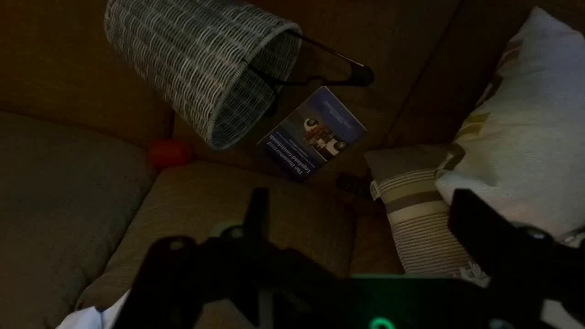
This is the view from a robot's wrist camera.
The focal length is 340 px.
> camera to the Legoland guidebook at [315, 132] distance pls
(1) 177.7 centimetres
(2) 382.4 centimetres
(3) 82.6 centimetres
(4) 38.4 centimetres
(3) 82.6 centimetres
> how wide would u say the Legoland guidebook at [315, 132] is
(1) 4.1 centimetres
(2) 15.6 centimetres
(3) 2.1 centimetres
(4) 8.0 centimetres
(2) 15.6 centimetres
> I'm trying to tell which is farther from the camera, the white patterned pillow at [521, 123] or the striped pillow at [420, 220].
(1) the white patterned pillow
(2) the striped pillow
(2) the striped pillow
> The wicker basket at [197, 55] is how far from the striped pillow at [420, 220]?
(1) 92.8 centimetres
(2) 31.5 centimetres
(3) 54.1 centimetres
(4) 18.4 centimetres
(3) 54.1 centimetres
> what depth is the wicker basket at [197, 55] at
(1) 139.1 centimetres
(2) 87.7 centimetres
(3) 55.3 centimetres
(3) 55.3 centimetres
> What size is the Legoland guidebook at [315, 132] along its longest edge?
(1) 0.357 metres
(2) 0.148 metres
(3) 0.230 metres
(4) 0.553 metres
(3) 0.230 metres
